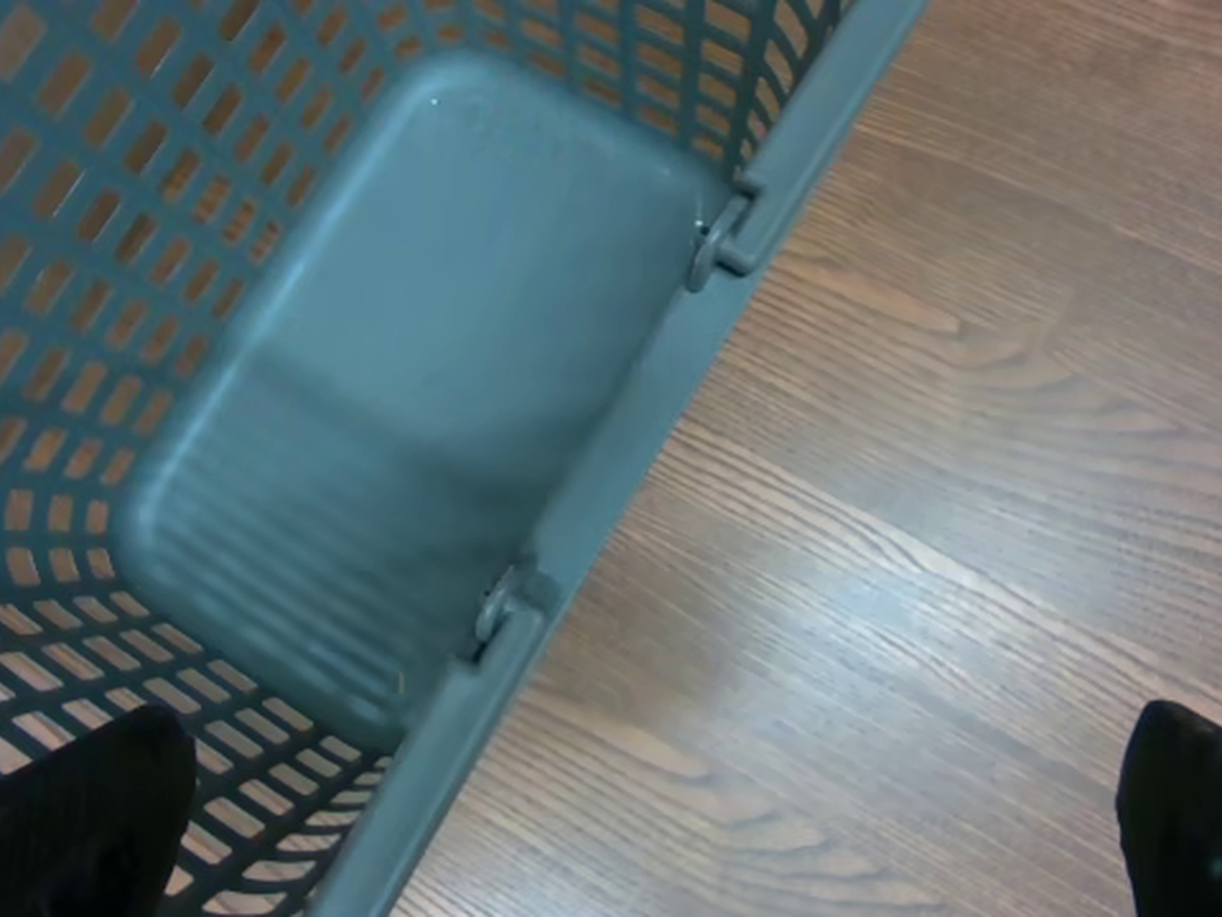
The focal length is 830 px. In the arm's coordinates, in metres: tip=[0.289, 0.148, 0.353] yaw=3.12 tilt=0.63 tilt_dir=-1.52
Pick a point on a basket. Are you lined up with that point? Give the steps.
Basket: pixel (286, 268)
Going straight down, the gripper lands at: (665, 636)
Error right in the image ≈ -0.216 m
Error up in the image ≈ 0.203 m
Image right, in the arm's axes = (cos(yaw), sin(yaw)) = (cos(3.12), sin(3.12)) = (-1.000, 0.022)
Image up, in the arm's axes = (-sin(yaw), cos(yaw)) = (-0.022, -1.000)
Move = error right * image right + error up * image up = -0.216 * (-1.000, 0.022) + 0.203 * (-0.022, -1.000) = (0.212, -0.208) m
Goal = tip + move = (0.289, 0.148) + (0.212, -0.208) = (0.501, -0.060) m
Length of the move = sqrt(0.212^2 + (-0.208)^2) = 0.297 m
Lined up (within 0.02 m)? 0.297 >= 0.02, so no
